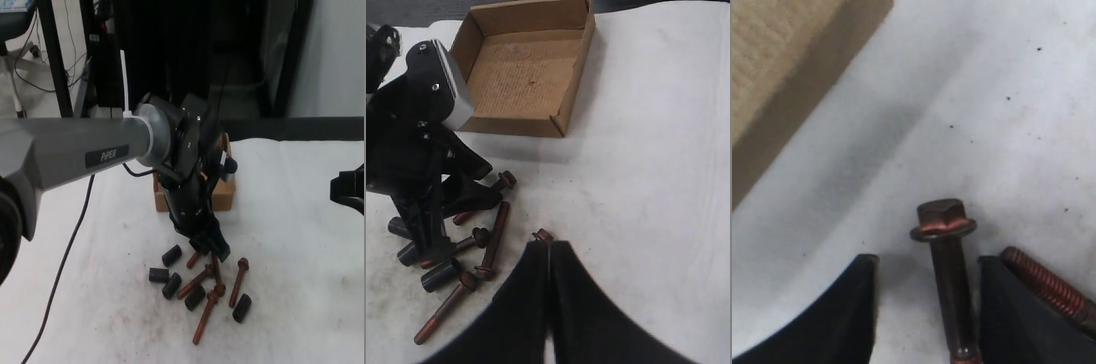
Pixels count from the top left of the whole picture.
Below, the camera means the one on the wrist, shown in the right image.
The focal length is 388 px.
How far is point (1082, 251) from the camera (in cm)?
12.8
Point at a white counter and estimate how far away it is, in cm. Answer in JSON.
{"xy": [1045, 117], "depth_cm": 12.7}
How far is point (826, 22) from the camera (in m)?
0.09
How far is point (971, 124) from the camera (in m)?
0.13
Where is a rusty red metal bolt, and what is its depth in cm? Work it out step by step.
Location: (948, 260)
Edge pixels: (942, 200), (948, 347)
Size in pixels = √((948 − 942)² + (347 − 200)²) = 147 px
True size ≈ 4.6 cm
Depth = focal length × true size / size in pixels = 388 × 4.6 / 147 = 12.1 cm
